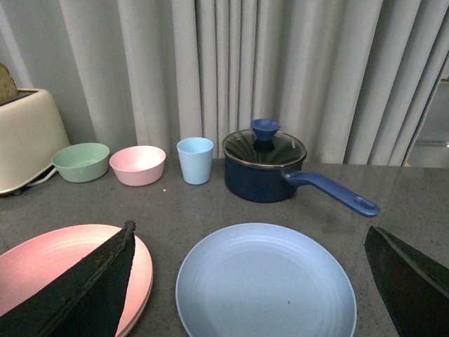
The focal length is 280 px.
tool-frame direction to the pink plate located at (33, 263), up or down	down
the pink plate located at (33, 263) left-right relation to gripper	left
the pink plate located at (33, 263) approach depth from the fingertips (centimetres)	20
